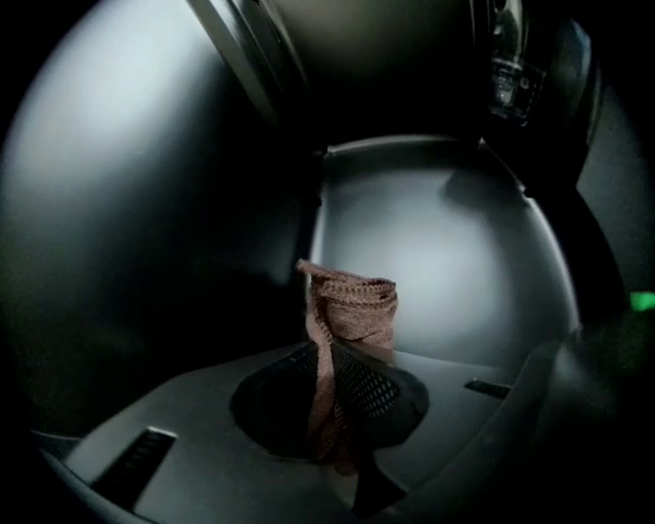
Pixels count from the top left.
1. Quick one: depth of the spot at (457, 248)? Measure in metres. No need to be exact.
About 0.13 metres.
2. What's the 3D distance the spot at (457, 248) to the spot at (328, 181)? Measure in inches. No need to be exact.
7 inches or so.
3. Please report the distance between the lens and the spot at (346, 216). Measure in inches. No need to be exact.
The depth is 7 inches.
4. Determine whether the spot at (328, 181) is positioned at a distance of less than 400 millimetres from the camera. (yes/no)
Yes
